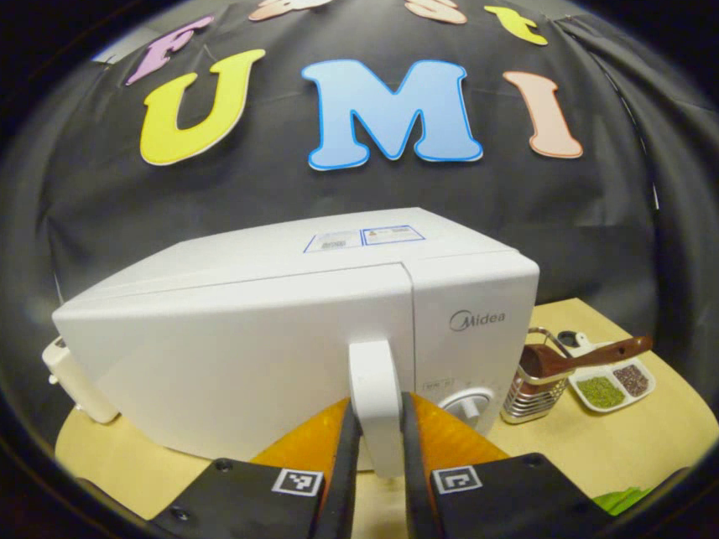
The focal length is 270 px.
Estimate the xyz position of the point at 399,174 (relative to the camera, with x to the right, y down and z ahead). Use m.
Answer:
(0.077, -0.213, 0.495)

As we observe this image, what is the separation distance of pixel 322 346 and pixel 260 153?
495mm

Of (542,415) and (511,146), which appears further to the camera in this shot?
(511,146)

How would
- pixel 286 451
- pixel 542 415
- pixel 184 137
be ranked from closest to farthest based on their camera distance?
1. pixel 286 451
2. pixel 542 415
3. pixel 184 137

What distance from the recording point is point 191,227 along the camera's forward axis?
1.593ft

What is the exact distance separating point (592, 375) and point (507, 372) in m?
0.291

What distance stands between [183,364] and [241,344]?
0.179 feet

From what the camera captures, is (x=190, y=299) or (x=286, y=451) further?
(x=190, y=299)

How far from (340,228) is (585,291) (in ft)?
2.035

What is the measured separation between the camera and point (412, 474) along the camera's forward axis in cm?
6.2

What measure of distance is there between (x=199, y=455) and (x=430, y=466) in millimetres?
291

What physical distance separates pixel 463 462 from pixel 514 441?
271 millimetres

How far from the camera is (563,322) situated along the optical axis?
422 mm

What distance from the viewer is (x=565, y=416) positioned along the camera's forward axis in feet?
0.746

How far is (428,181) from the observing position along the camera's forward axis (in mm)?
497

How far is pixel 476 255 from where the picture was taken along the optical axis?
14.3 centimetres

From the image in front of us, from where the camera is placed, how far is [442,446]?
0.255 ft

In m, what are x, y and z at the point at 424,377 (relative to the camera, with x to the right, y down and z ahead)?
(0.039, 0.074, 0.146)

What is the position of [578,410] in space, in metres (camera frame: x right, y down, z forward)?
(0.302, 0.220, 0.227)

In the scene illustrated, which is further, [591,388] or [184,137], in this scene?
[184,137]

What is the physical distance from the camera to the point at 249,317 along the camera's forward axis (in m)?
0.123

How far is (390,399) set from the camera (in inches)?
4.17

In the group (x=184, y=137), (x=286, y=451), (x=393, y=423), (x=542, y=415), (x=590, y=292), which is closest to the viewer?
(x=286, y=451)
